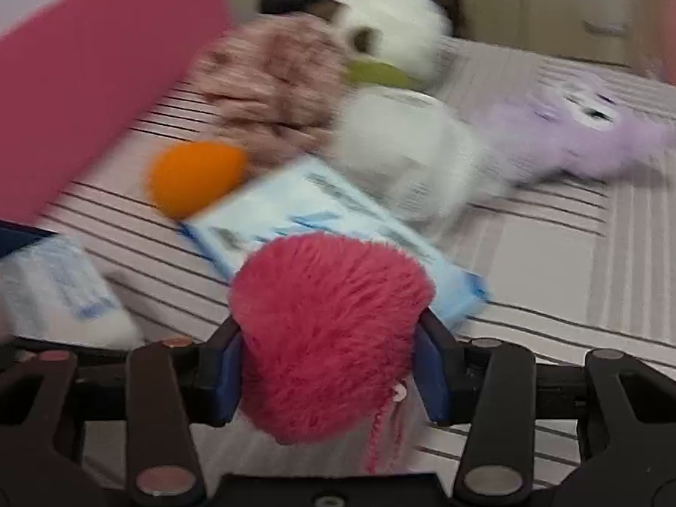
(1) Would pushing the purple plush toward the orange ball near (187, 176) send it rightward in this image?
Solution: no
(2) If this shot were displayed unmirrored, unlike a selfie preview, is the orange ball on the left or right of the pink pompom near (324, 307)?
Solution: left
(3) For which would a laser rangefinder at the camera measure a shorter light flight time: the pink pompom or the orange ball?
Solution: the pink pompom
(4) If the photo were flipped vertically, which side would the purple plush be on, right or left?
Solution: right
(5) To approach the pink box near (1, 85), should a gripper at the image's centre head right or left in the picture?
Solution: left
